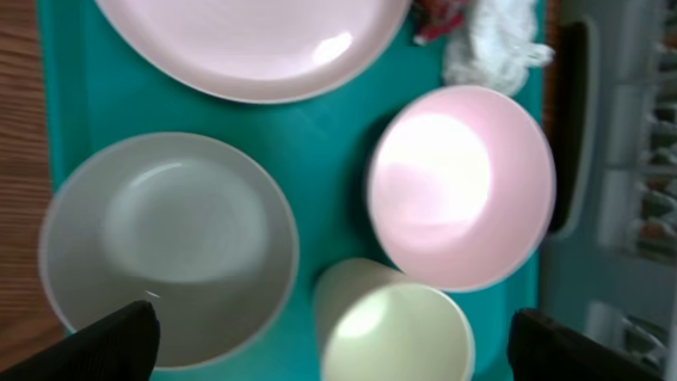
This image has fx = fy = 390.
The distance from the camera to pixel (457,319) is 19 centimeters.
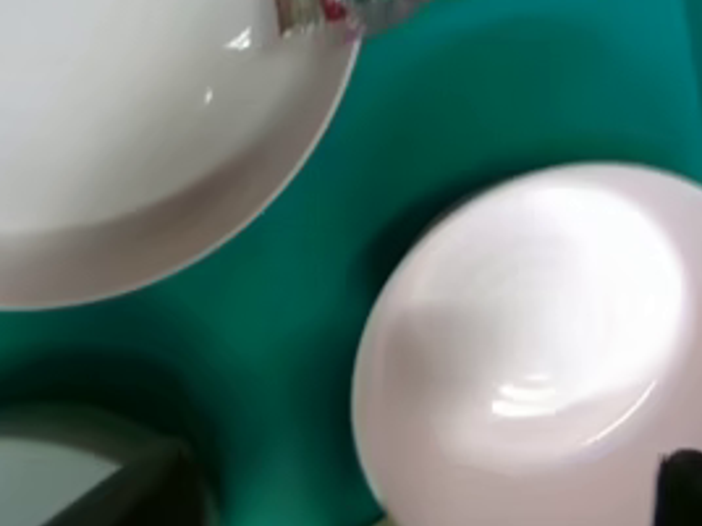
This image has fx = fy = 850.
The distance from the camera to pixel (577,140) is 24 centimeters.
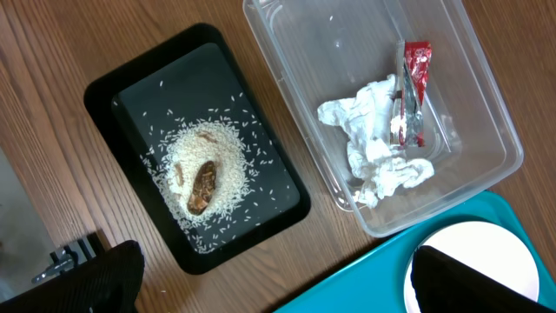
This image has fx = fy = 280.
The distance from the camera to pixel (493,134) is 31 centimeters.
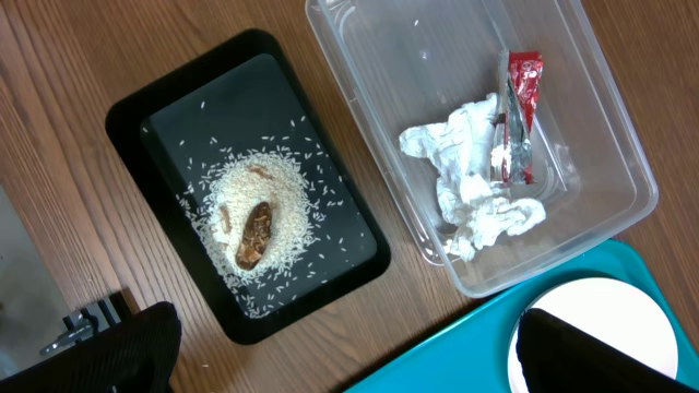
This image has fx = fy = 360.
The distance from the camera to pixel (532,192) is 39 centimeters.
